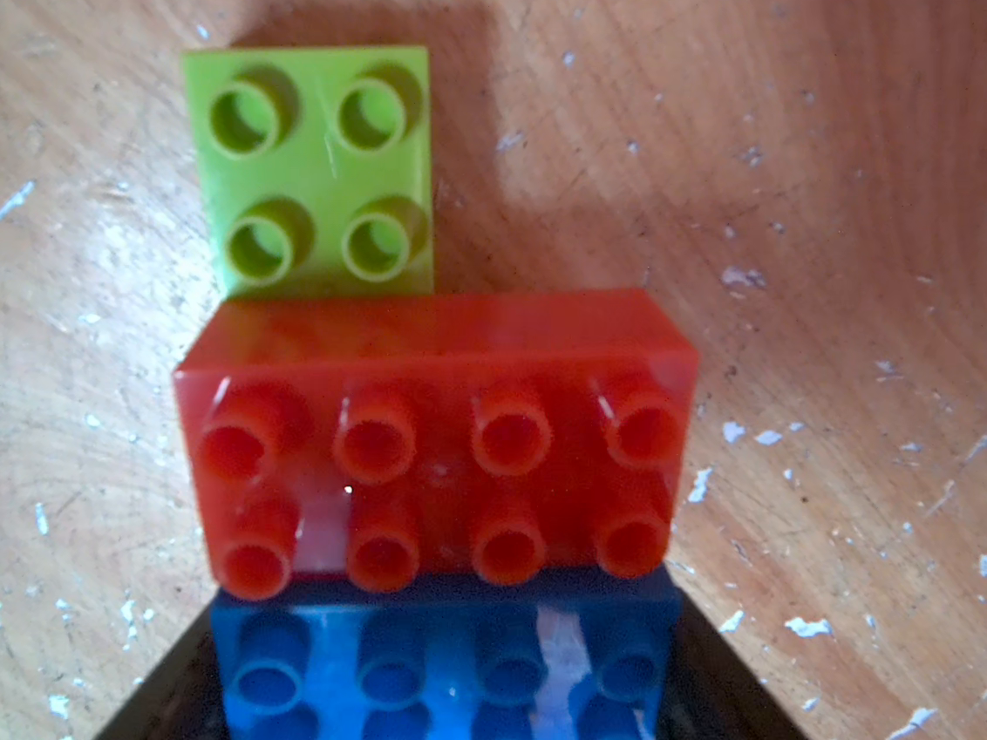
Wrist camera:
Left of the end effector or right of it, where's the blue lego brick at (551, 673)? Right.
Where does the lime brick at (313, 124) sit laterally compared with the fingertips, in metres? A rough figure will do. Left 0.02 metres.
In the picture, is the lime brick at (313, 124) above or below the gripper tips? Above.
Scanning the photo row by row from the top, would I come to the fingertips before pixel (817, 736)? Yes.
